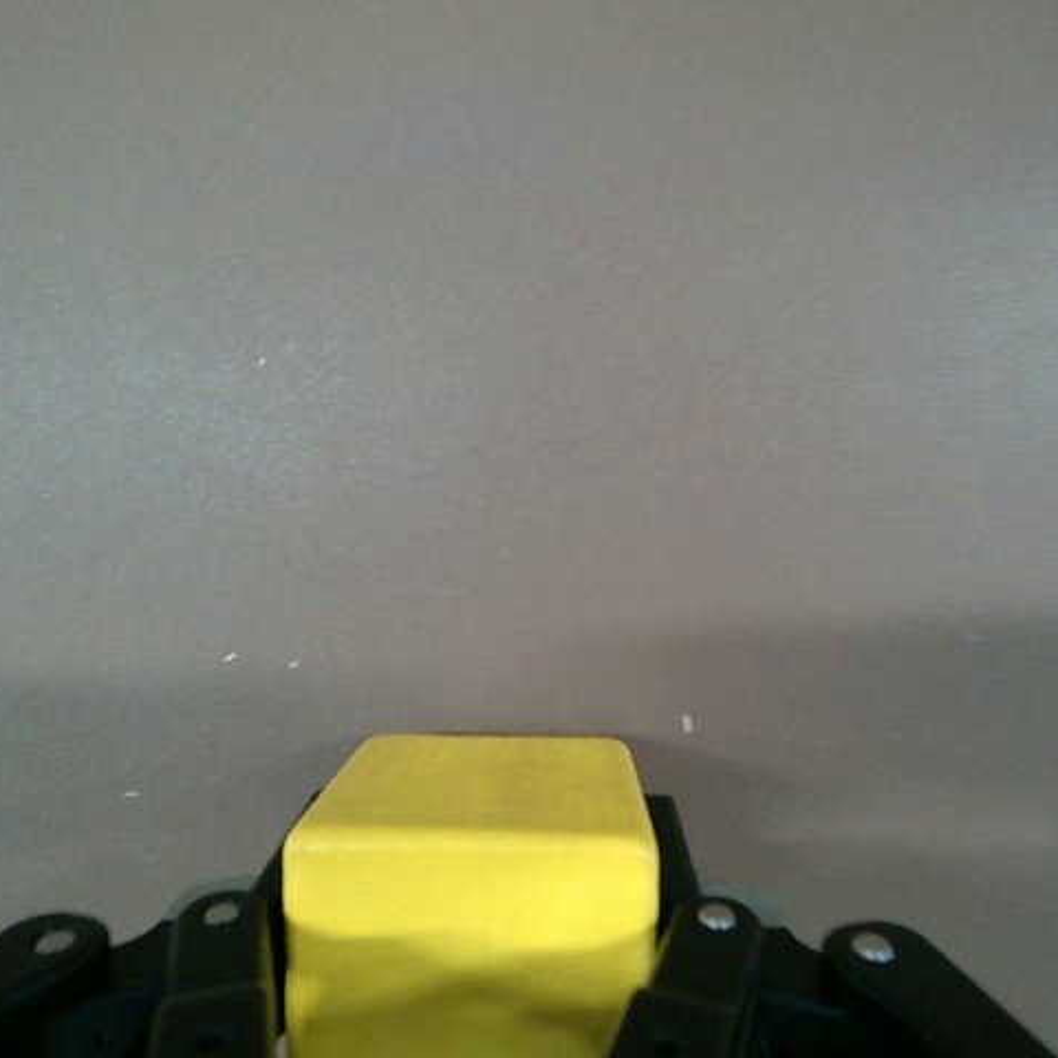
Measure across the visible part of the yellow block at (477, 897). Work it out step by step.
Physical size ~ 4.9 cm
Endpoints: (285, 897), (657, 897)
Size in the image = 657 - 285 = 372 px
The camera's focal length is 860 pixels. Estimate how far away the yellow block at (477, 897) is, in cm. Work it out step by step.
Depth = focal length * physical size / size in the image = 860 * 4.9 / 372 = 11.3 cm
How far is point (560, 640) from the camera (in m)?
0.163
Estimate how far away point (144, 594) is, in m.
0.170
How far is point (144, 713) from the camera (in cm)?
17.0
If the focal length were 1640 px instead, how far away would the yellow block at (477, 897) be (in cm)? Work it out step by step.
Depth = focal length * physical size / size in the image = 1640 * 4.9 / 372 = 21.6 cm
